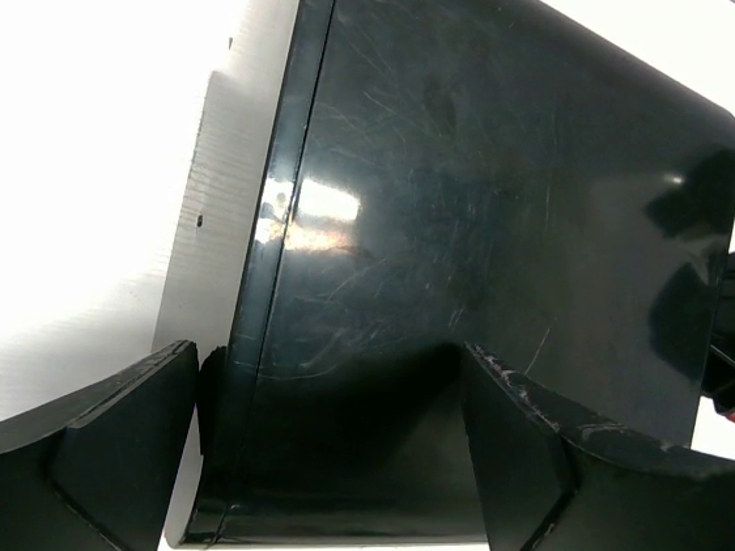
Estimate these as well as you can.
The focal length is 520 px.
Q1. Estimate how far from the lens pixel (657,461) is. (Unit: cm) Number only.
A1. 6.6

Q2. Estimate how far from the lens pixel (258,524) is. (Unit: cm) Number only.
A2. 12.7

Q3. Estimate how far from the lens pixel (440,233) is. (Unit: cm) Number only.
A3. 14.7

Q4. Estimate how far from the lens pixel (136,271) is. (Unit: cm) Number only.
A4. 27.9

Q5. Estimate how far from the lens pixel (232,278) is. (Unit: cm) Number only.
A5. 13.1

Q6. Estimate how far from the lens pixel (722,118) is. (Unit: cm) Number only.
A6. 20.3

